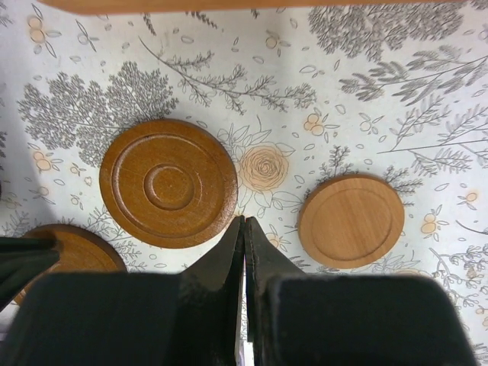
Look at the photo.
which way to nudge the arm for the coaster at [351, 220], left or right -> right
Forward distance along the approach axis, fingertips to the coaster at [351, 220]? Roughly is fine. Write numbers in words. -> two inches
